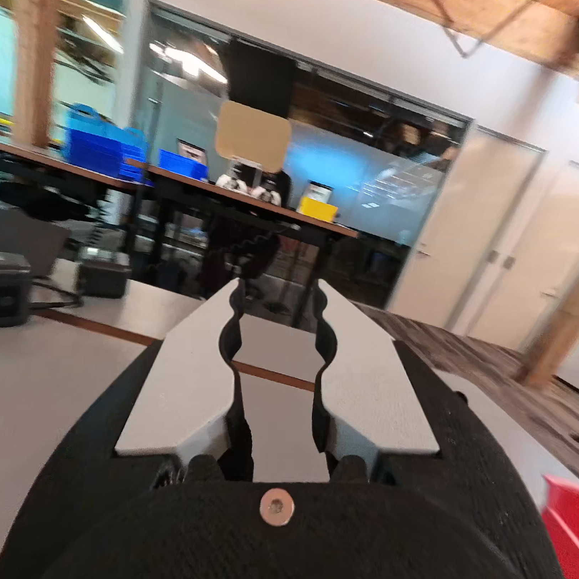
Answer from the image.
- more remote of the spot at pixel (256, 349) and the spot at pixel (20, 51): the spot at pixel (20, 51)
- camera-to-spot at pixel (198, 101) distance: 338 cm
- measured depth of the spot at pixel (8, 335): 25 cm
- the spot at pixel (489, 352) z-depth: 373 cm
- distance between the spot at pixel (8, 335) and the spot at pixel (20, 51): 292 cm
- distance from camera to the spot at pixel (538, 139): 352 cm
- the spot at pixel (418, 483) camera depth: 6 cm
